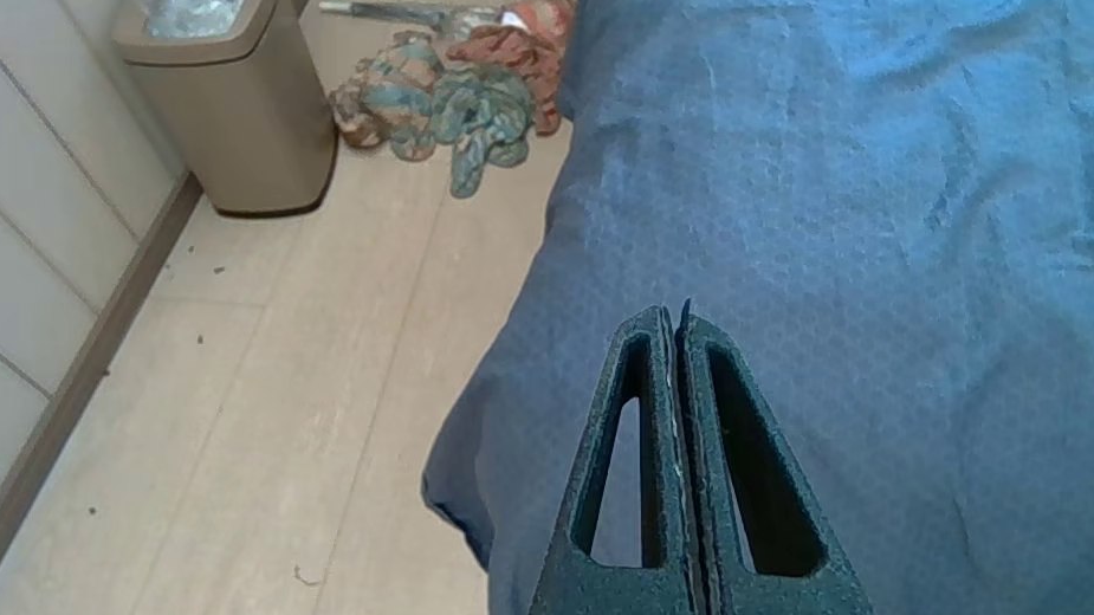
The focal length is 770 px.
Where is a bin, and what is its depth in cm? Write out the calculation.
Location: (232, 88)
Endpoints: (168, 126), (313, 64)
Span in pixels = √((313 - 168)² + (126 - 64)²) = 158 px
True span ≈ 22.0 cm
Distance from the camera = focal length · true span / span in pixels = 770 · 22.0 / 158 = 107.2 cm
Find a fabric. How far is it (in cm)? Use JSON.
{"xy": [916, 156], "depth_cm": 36.0}
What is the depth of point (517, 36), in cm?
131.5
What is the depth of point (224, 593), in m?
0.871
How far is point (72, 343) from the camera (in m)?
1.004
